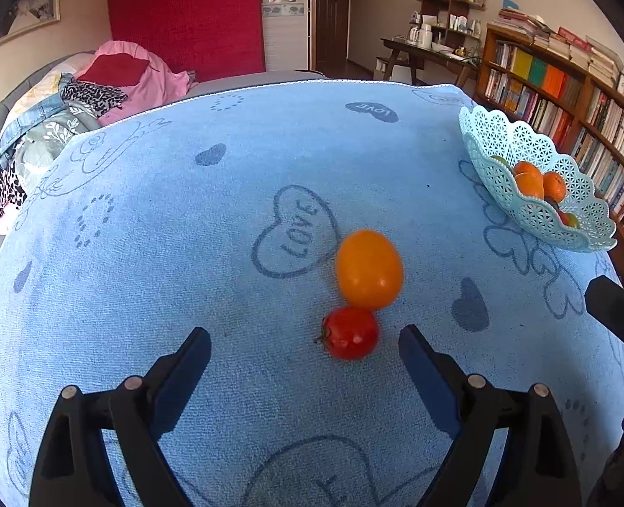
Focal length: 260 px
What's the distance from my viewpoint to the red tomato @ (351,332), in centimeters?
11.2 centimeters
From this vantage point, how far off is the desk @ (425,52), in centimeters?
135.4 centimeters
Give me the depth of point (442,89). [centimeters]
40.9 centimeters
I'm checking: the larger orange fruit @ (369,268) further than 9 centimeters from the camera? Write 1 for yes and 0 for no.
1
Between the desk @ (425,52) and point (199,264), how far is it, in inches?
84.8 inches
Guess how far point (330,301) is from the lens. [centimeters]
14.2 centimeters
